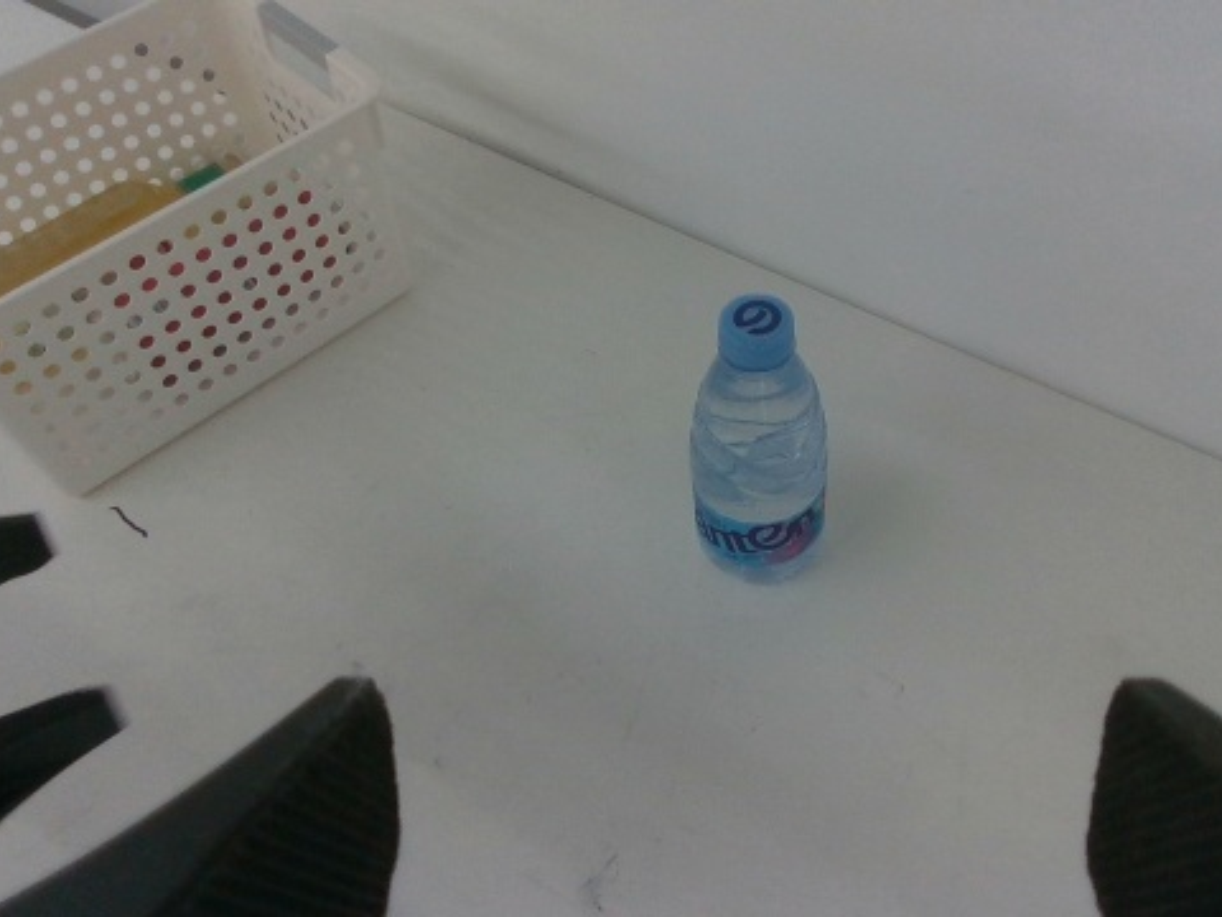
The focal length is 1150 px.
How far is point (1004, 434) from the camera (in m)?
0.65
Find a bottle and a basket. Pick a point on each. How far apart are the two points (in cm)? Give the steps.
Bottle: at (757, 439), depth ≈ 49.9 cm
Basket: at (148, 255), depth ≈ 57.0 cm
Offset in the image plane ≈ 30.9 cm
Depth offset = 57.0 − 49.9 = 7.1 cm
Total distance = √(offset in the image plane² + depth offset²) = √(30.9² + 7.1²) = 31.7 cm
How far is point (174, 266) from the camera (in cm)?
58.8
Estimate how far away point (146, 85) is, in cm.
70.0
